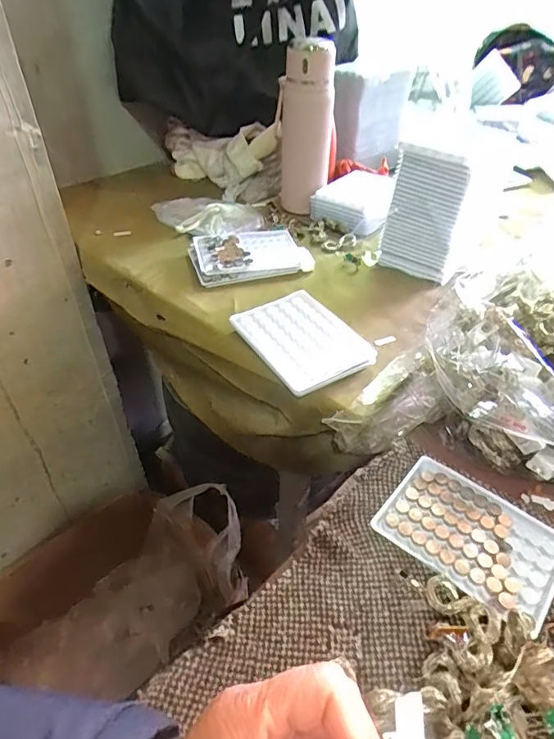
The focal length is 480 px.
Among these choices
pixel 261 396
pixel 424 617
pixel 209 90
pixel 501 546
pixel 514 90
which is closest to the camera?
pixel 424 617

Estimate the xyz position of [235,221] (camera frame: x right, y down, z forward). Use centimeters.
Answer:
(-6.3, -22.4, 73.3)

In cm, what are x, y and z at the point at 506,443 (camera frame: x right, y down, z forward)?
(19.6, 6.3, 41.1)

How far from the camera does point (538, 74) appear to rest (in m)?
1.24

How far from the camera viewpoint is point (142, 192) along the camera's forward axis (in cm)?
86.1

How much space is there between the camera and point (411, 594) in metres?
0.35

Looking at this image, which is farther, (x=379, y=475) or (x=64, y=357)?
(x=64, y=357)

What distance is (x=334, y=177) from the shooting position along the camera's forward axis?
0.83m

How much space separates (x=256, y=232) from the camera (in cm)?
70.2

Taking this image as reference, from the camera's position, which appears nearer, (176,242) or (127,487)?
(176,242)

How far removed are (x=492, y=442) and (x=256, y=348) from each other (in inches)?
9.33

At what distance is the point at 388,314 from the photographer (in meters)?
0.56

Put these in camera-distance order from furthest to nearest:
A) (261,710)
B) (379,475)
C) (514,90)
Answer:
(514,90), (379,475), (261,710)

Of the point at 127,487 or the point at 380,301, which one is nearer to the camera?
the point at 380,301

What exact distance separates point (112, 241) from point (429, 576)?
61.1 cm

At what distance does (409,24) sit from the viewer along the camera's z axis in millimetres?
1012

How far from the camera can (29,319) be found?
0.66 meters

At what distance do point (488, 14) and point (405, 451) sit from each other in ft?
4.02

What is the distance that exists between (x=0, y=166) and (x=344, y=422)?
0.48 metres

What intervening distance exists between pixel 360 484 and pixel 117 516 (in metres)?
0.61

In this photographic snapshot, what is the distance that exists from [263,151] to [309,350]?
0.51m

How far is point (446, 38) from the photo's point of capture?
1.12 meters

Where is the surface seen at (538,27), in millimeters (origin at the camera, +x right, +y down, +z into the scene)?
(682, -894, 1264)
